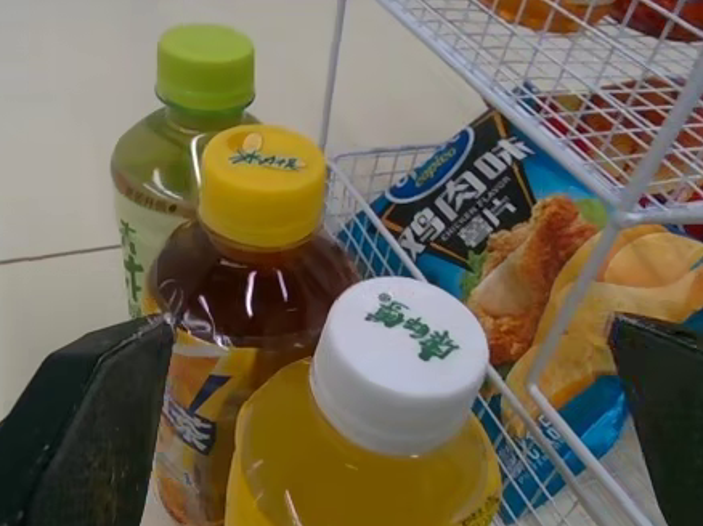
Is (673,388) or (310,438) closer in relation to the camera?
(673,388)

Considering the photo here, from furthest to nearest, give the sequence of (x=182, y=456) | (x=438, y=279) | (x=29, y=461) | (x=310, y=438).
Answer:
(x=438, y=279) → (x=182, y=456) → (x=310, y=438) → (x=29, y=461)

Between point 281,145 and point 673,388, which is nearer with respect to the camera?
point 673,388

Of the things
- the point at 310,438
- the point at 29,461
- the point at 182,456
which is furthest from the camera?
the point at 182,456

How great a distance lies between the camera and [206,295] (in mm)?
154

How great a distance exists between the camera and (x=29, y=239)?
0.335 metres

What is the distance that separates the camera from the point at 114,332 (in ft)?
0.278

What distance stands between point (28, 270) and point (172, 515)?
162 millimetres

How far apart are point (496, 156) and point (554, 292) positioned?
0.073 m

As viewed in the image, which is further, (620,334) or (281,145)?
(281,145)

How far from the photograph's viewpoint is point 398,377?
0.100 meters

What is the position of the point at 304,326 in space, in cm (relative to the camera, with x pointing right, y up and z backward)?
(-1.2, -1.6, -15.8)

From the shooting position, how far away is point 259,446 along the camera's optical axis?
0.402 ft

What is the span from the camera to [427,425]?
0.337 ft

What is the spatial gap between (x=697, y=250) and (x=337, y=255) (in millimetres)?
132

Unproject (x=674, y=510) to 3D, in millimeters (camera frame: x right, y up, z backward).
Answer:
(43, -33, -84)

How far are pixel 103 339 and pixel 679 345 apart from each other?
0.076 meters

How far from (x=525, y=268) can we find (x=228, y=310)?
5.21 inches

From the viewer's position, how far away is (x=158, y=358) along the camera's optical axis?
0.309 ft

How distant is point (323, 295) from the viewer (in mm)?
162

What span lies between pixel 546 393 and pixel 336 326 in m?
0.146

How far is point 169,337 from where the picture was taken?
0.101 m

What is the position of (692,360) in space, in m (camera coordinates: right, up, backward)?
(0.043, -0.012, -0.080)
